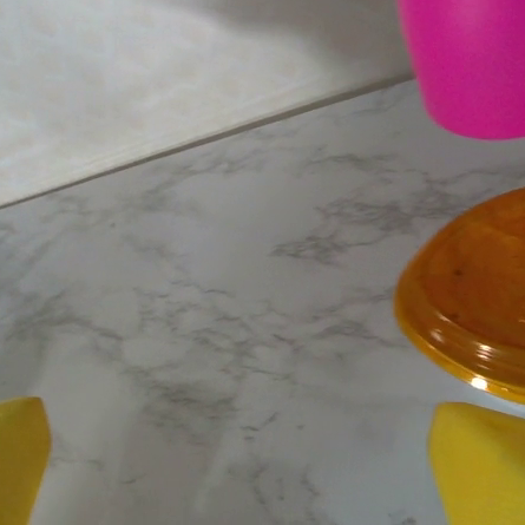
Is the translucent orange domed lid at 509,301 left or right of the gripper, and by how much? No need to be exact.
Maybe 11 cm right.

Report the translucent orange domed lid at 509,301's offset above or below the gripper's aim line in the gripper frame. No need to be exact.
Go 3 cm down.

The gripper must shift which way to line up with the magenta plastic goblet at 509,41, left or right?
Right, no doubt.

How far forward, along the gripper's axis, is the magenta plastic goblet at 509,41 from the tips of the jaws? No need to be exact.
The magenta plastic goblet at 509,41: 11 cm.

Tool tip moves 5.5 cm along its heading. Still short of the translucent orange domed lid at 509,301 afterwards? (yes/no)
yes

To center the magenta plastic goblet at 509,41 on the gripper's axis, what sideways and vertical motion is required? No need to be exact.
It's 9 cm right and 7 cm up in the gripper's frame.

